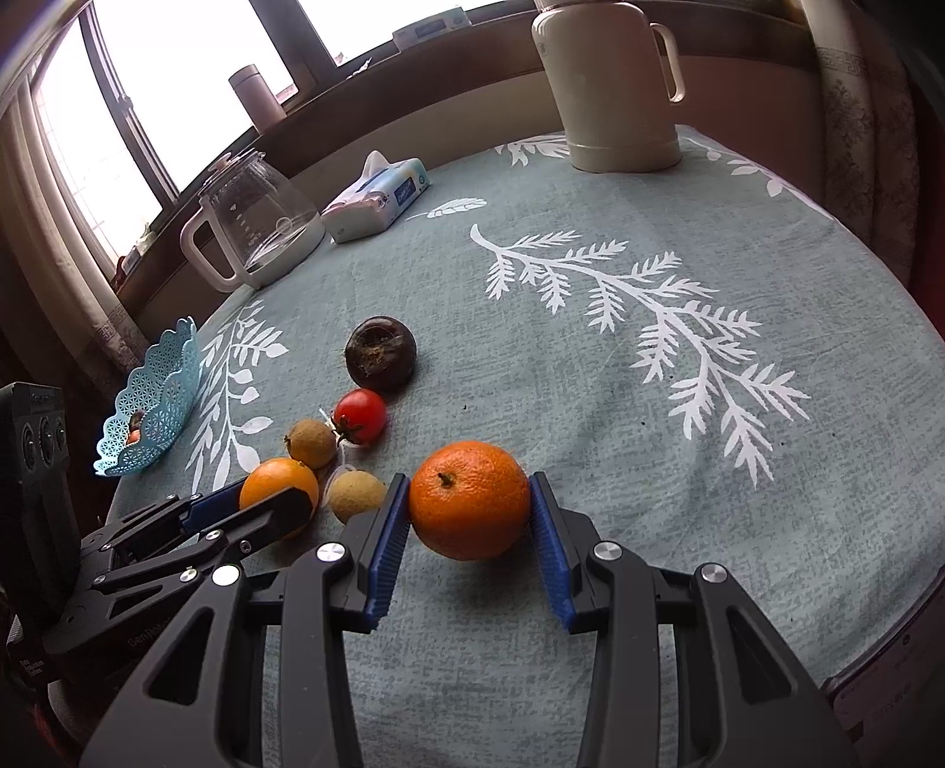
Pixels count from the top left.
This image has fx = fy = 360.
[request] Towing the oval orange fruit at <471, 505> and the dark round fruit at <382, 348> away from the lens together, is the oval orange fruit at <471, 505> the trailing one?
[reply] Yes.
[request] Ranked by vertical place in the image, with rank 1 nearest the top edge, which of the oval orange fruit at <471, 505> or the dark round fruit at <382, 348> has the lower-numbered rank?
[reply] The dark round fruit.
